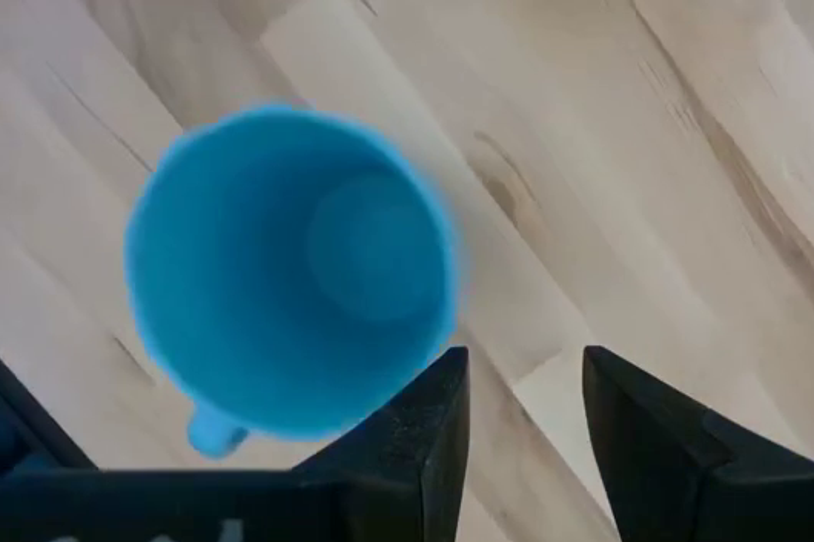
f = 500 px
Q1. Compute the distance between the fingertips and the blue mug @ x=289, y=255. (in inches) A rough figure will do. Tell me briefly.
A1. 5 inches away.

